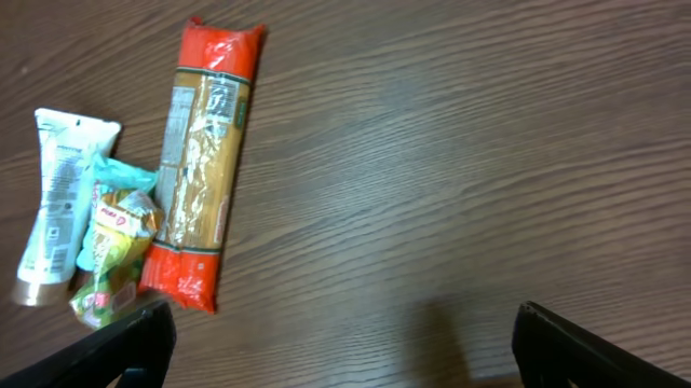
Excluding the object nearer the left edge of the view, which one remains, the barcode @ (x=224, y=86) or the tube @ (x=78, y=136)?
the barcode
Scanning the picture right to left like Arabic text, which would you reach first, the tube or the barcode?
the barcode
